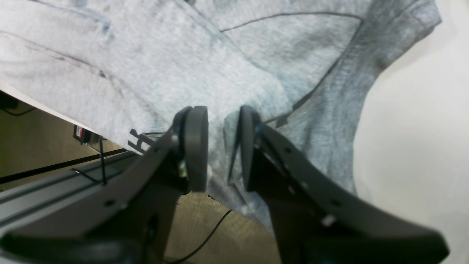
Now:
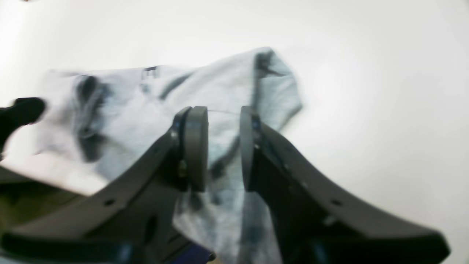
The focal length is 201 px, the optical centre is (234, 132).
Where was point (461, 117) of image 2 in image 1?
out of view
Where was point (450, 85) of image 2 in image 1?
out of view
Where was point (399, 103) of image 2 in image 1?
out of view
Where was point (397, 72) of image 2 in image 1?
out of view
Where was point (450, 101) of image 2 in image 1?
out of view
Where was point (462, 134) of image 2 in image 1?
out of view
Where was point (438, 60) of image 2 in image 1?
out of view
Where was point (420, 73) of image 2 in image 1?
out of view
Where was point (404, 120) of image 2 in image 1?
out of view
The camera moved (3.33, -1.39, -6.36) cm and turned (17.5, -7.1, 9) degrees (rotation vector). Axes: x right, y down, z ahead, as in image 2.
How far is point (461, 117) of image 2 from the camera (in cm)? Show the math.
Same point in image 1: out of view, so can't triangulate
Estimated depth ≈ 15.8 cm
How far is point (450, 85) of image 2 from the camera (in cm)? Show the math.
Same point in image 1: out of view, so can't triangulate
Estimated depth ≈ 16.3 cm
